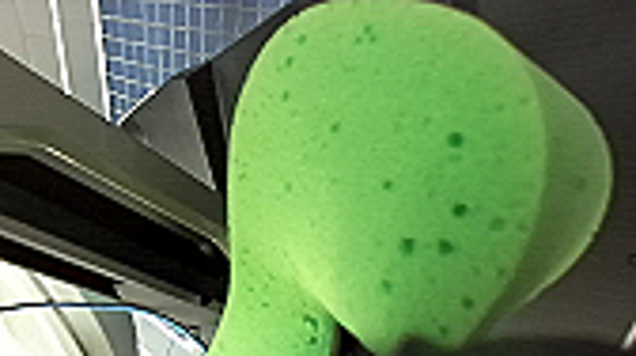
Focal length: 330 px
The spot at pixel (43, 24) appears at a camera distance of 33.3 inches.
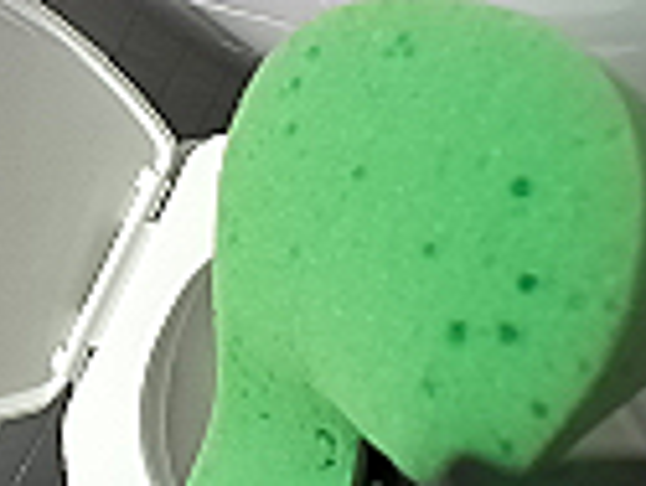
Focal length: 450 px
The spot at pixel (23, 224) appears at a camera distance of 15.3 inches.
